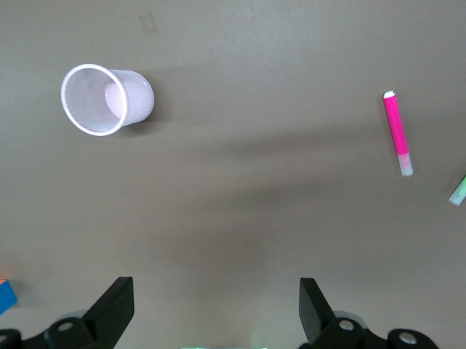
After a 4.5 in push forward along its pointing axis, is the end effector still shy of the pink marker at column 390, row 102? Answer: Yes.
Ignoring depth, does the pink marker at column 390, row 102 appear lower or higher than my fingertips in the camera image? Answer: The pink marker at column 390, row 102 is higher in the camera image.
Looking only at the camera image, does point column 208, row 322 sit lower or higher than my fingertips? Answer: Point column 208, row 322 is lower in the camera image.
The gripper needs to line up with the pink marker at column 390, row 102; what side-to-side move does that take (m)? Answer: Around 0.232 m right.
